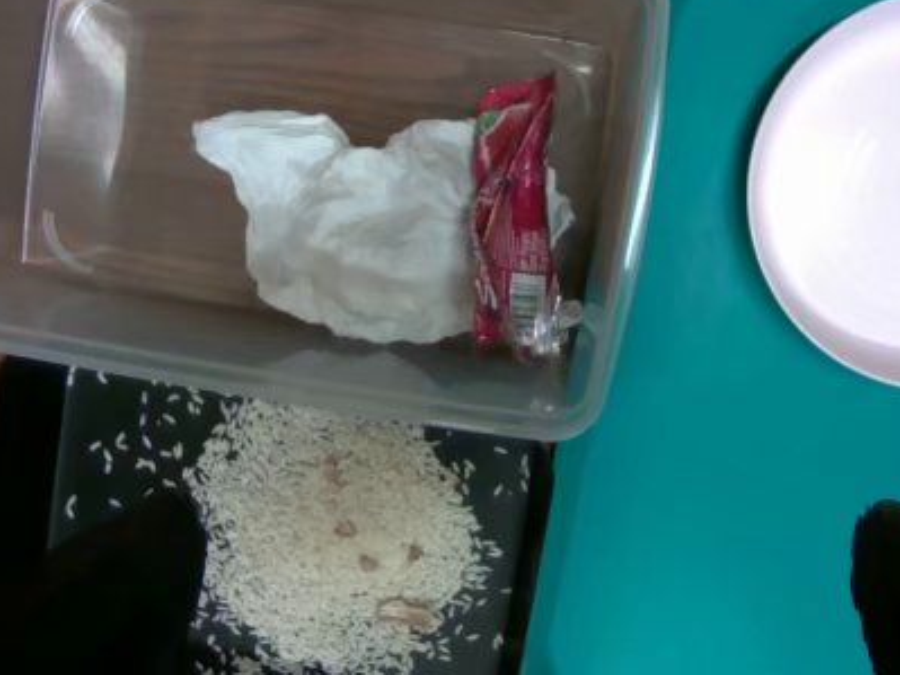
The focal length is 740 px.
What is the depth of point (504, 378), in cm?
33.0
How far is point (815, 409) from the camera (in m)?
0.369
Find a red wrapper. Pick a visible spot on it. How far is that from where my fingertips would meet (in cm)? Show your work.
Where the fingertips would meet: at (525, 527), depth ~ 9.5 cm
Red wrapper: at (517, 290), depth ~ 33.0 cm
Ahead = object depth - fingertip depth = 33.0 - 9.5 = 23.5 cm
Right of the fingertips ~ -0.6 cm
Down from the fingertips ~ -2.4 cm
Straight-line distance = sqrt(ahead**2 + right**2 + down**2) = sqrt(23.5**2 + (-0.6)**2 + (-2.4)**2) = 23.6 cm
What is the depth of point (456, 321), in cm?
33.7
